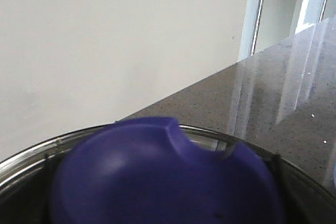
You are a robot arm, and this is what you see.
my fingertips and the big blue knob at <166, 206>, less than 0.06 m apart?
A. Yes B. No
A.
